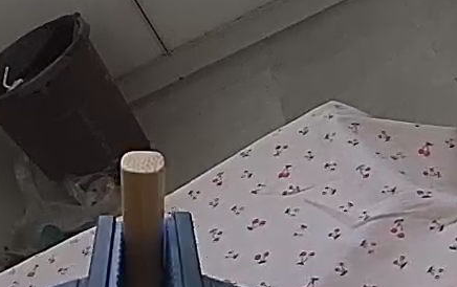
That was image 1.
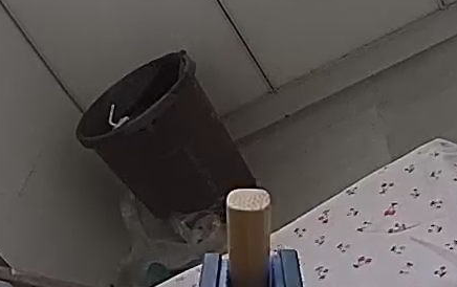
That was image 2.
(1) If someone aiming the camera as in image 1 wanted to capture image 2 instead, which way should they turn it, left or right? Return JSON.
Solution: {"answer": "left"}
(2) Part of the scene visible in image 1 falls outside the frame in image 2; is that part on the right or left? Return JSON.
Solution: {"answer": "right"}
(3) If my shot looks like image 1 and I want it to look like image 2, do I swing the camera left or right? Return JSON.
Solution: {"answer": "left"}
